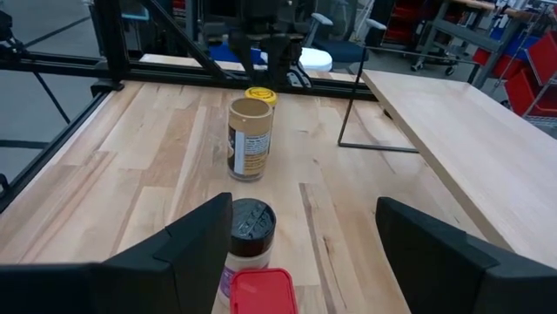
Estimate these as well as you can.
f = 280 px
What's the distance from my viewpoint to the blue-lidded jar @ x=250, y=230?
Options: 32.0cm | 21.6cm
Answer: 21.6cm
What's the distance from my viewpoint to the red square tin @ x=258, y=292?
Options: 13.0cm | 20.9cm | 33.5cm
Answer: 20.9cm
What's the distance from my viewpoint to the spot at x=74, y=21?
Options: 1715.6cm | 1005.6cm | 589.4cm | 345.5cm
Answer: 345.5cm
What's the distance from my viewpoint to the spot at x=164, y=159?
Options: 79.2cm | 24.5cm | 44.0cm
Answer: 44.0cm
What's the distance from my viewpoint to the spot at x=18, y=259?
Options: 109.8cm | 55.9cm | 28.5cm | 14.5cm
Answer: 28.5cm
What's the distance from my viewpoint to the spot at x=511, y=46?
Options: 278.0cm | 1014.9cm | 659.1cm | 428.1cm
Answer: 278.0cm
